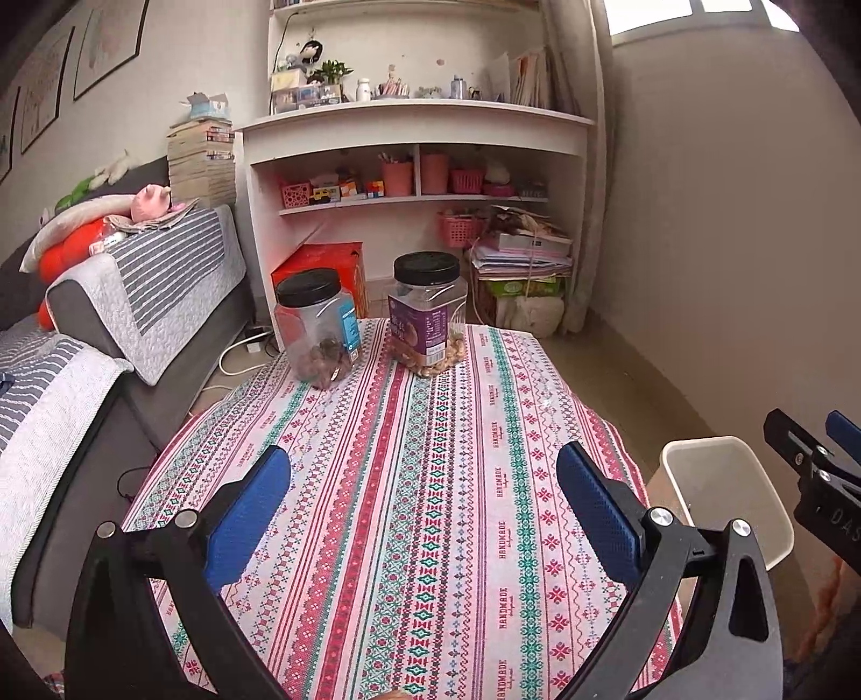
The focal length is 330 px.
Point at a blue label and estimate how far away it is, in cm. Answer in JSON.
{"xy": [348, 312], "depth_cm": 47.2}
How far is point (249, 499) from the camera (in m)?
0.077
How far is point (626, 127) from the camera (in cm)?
69.5
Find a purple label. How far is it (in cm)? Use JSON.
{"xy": [417, 329], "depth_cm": 46.0}
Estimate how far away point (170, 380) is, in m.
0.670
